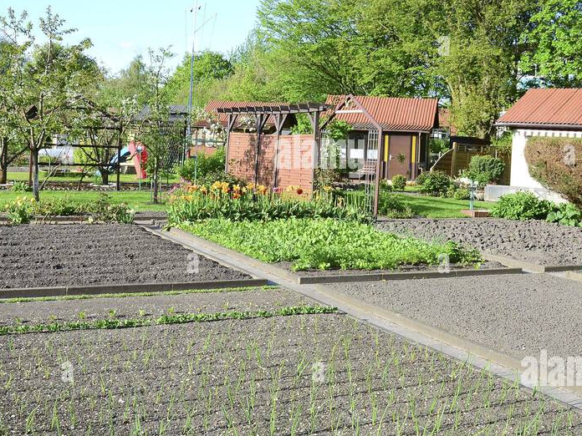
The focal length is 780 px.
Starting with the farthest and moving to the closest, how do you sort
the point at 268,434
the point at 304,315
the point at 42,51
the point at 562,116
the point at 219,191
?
the point at 562,116 → the point at 42,51 → the point at 219,191 → the point at 304,315 → the point at 268,434

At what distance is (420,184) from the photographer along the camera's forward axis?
31.5 m

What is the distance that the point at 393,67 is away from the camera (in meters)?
41.4

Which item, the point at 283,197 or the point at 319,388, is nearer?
the point at 319,388

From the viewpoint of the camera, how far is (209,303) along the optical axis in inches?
381

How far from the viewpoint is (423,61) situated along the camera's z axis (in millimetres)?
41432

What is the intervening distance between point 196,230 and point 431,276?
17.2ft

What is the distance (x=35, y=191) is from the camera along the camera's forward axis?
19770 mm

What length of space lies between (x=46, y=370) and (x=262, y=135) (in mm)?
17270

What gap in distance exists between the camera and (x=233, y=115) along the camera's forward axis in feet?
82.0

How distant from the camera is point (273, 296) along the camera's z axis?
10.2m

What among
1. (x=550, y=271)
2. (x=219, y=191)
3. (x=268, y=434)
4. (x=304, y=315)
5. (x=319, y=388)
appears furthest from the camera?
(x=219, y=191)

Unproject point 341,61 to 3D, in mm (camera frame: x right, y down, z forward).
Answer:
(2947, -9115, 44759)

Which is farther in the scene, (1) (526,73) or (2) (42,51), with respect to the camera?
(1) (526,73)

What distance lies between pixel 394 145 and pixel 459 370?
3108cm

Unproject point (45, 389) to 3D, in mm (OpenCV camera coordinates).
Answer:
(-1889, 1322, 6101)

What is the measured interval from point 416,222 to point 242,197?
4437 mm

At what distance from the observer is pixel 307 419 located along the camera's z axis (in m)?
5.59

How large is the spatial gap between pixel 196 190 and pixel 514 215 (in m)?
8.82

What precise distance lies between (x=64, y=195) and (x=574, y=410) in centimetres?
1502

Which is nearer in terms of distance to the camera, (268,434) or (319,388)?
(268,434)

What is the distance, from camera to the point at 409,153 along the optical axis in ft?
123

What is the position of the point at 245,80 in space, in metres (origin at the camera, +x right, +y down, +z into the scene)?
(-3.37, -10.24, 57.60)
